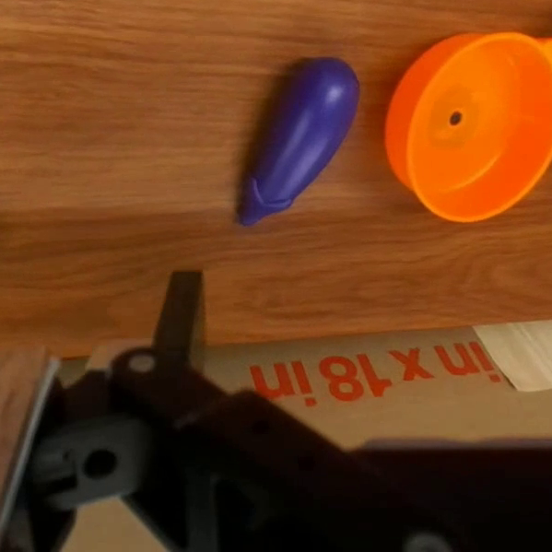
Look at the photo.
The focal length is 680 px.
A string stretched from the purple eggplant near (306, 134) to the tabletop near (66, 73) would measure 3.9 in.
